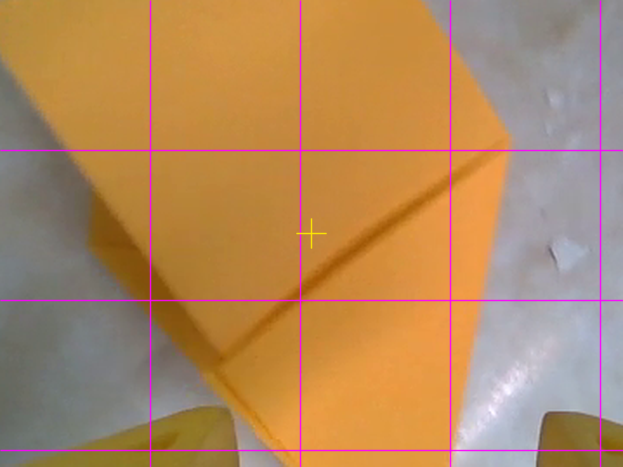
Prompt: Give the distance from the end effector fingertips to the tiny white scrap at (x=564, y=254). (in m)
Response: About 0.158m.

